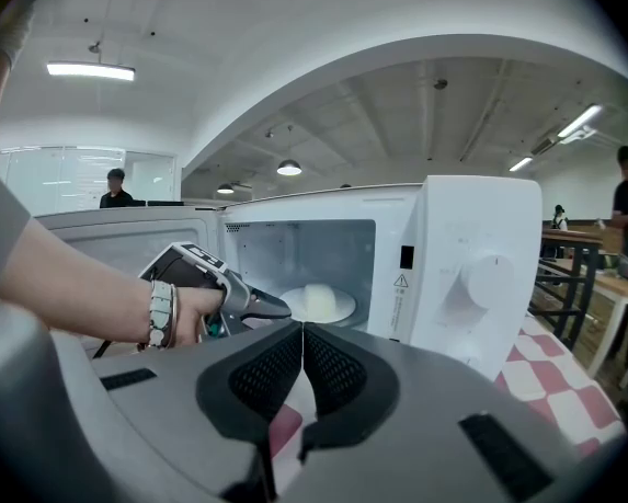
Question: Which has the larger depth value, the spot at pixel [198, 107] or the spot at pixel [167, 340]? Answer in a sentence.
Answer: The spot at pixel [198, 107] is the more distant one.

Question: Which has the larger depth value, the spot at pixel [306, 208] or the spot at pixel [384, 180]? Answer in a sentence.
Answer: The spot at pixel [384, 180] is the more distant one.

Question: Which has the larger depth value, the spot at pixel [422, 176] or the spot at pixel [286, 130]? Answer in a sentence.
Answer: The spot at pixel [422, 176] is the more distant one.

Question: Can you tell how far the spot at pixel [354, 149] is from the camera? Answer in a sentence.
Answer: I'd estimate 3.78m.

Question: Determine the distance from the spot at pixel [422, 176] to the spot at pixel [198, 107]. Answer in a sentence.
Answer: They're about 5.23m apart.

